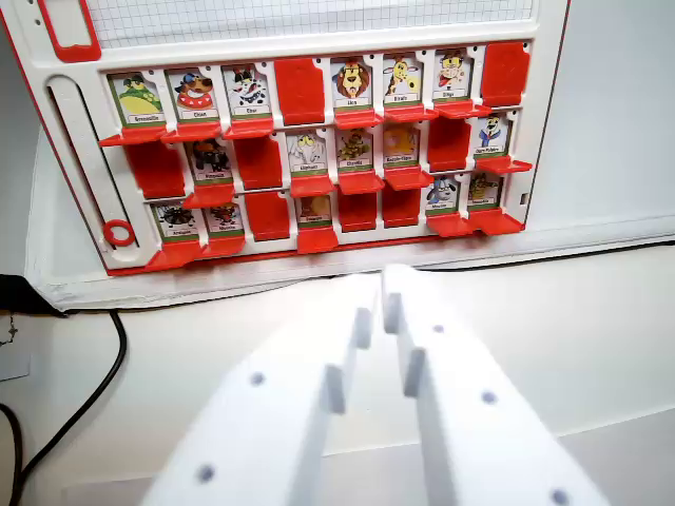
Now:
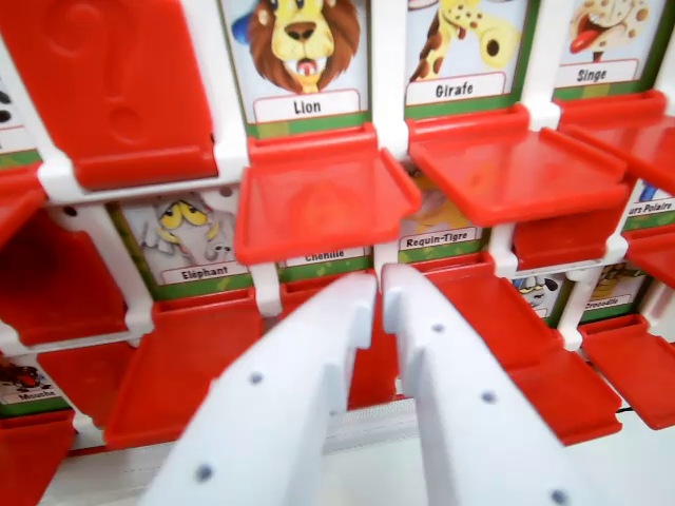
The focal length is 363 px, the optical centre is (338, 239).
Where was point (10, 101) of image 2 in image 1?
[264, 97]
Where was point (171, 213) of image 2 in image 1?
[302, 139]
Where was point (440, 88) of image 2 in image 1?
[395, 97]
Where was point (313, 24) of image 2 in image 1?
[355, 77]
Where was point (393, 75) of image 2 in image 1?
[379, 93]
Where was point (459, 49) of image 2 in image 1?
[400, 85]
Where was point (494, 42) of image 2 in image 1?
[412, 83]
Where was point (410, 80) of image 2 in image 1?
[385, 94]
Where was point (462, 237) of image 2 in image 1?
[409, 158]
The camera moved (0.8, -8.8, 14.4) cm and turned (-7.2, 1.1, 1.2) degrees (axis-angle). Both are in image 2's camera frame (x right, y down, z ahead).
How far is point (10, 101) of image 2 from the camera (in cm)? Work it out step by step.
Same point in image 1: (264, 97)
Lens distortion: small
Without the rotation = (264, 97) rotated by (7.2, -1.1, -1.2) degrees = (248, 42)
Disparity in x = 248 - 10 = 238 px
Pixels from centre = 248 - 338 = -90 px
Depth = (focal length · move right - pixels from centre · move ahead) / disparity = (363 · 0.8 - (-90) · 14.4) / 238 = (290.4 - (-1296)) / 238 = 1586.4 / 238 = 6.7 cm
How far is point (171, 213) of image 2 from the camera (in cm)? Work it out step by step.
Same point in image 1: (302, 139)
Lens distortion: small
Without the rotation = (302, 139) rotated by (7.2, -1.1, -1.2) degrees = (291, 89)
Disparity in y = 89 - 213 = -124 px
Pixels from centre = 89 - 239 = -150 px
Depth = (focal length · move down - pixels from centre · move ahead) / disparity = (363 · (-8.8) - (-150) · 14.4) / (-124) = (-3194.4 - (-2160)) / (-124) = -1034.4 / (-124) = 8.3 cm
